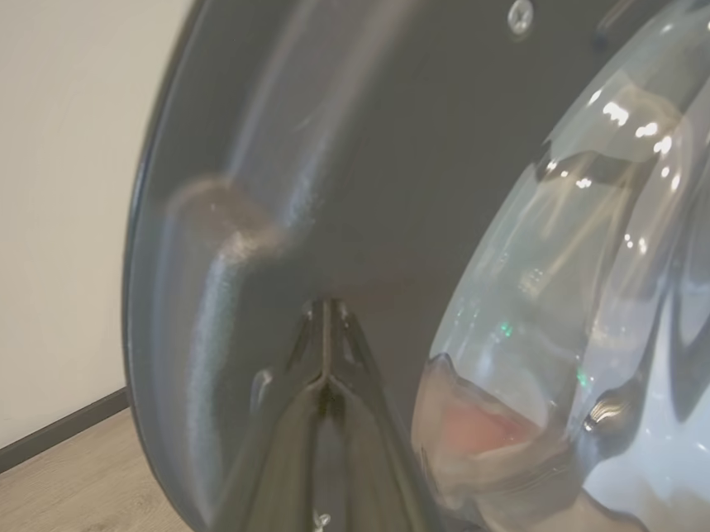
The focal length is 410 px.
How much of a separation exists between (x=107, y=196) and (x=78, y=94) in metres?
0.164

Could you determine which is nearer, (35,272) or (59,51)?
(59,51)

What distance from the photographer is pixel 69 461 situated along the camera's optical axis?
69.4 centimetres

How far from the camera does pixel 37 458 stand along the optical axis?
70.5 cm

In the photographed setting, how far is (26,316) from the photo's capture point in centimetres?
64.4

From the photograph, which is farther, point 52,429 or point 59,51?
point 52,429

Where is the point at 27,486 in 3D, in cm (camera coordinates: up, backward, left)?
(-37.7, -65.2, 55.8)

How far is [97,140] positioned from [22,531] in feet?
2.007

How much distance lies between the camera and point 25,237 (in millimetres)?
594

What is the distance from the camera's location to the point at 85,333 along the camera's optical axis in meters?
0.726

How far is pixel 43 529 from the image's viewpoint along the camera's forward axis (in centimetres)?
58.6

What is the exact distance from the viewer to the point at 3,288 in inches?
23.63

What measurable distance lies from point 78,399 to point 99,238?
34.0 centimetres

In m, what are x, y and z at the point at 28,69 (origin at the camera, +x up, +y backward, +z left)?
(0.260, -0.505, 0.431)

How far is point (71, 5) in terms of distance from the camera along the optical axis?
1.612 ft

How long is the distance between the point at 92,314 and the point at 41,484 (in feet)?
0.968
